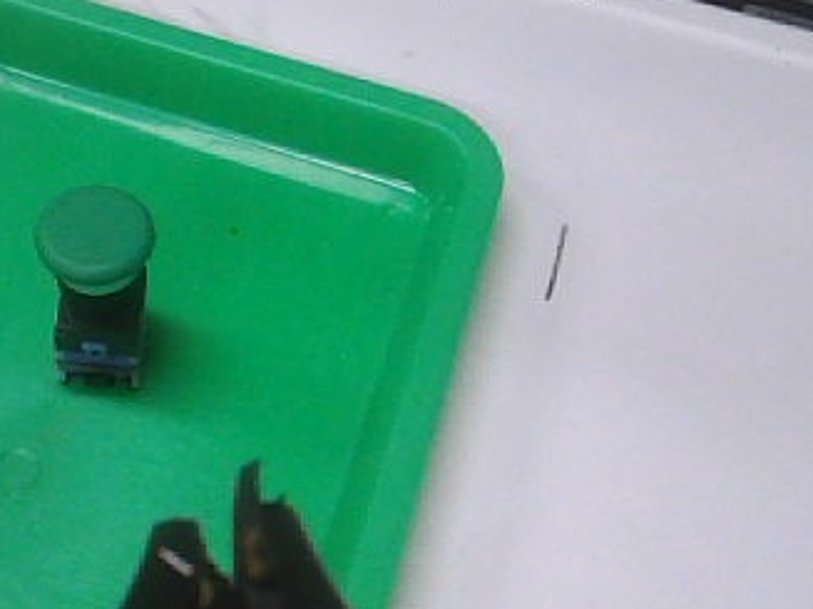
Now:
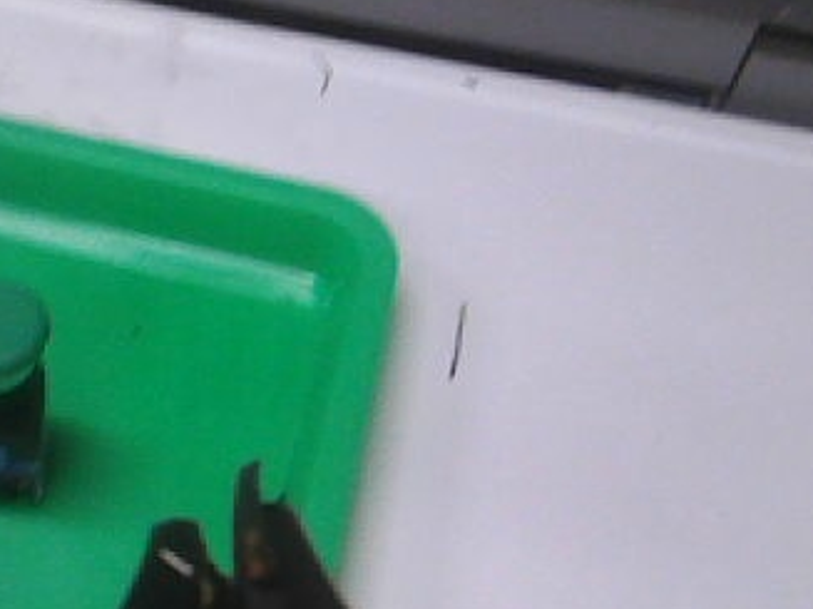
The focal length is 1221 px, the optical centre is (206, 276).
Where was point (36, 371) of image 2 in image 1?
[137, 278]
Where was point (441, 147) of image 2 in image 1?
[549, 60]
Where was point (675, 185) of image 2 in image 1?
[786, 113]
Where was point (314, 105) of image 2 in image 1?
[424, 6]
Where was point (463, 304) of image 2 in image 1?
[565, 224]
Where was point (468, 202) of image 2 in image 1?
[573, 119]
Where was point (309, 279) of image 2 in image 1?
[409, 192]
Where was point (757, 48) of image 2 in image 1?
out of view
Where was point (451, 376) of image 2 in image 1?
[546, 297]
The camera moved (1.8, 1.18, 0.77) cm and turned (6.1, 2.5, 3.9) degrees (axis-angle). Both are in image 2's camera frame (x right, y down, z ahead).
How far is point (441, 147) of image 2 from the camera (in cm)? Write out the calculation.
Same point in image 1: (549, 60)
Lens distortion: small
Corrected for the turn = (549, 60) rotated by (-6.1, -2.5, -3.9) degrees = (477, 173)
Parallax in x = 477 - 441 = 36 px
Pixels from centre = 477 - 206 = 271 px
Depth = (focal length × move right - pixels from centre × move ahead) / parallax = (1221 × 1.8 - 271 × 0.77) / 36 = (2197.8 - 208.67) / 36 = 1989.13 / 36 = 55.3 cm
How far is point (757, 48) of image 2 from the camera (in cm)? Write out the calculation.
Same point in image 1: out of view, so can't triangulate
Depth by eye ≈ 55.6 cm
